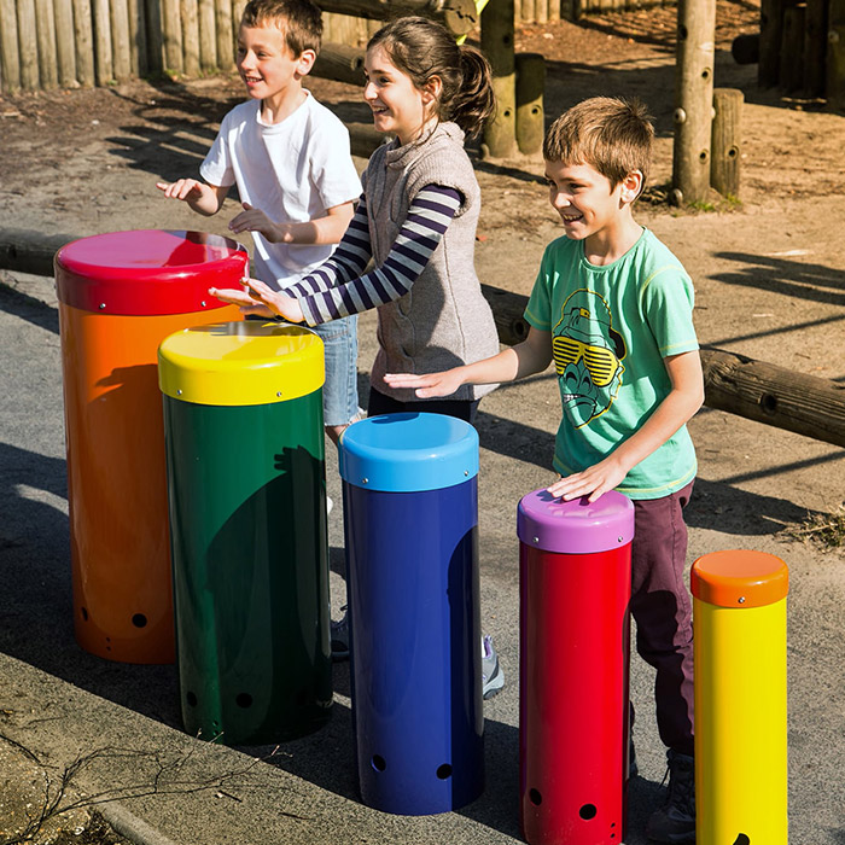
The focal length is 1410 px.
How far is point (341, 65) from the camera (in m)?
9.672
